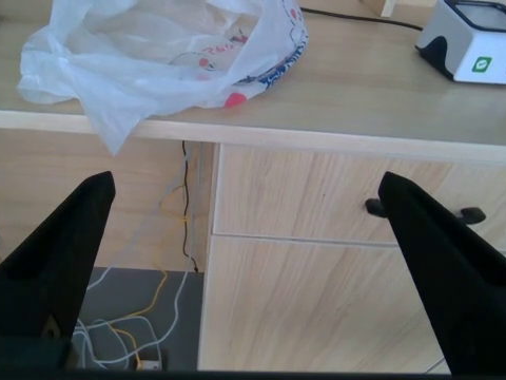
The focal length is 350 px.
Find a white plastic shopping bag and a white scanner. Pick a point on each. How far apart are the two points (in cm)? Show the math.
White plastic shopping bag: pixel (168, 53), depth ≈ 41.4 cm
White scanner: pixel (483, 42), depth ≈ 39.5 cm
Offset in the image plane ≈ 36.2 cm
Depth offset = 41.4 - 39.5 = 1.9 cm
Straight-line distance = √(offset in the image plane² + depth offset²) = √(36.2² + 1.9²) = 36.2 cm
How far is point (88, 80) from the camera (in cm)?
26.6
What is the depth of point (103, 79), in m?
0.267
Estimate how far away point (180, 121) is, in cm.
30.3
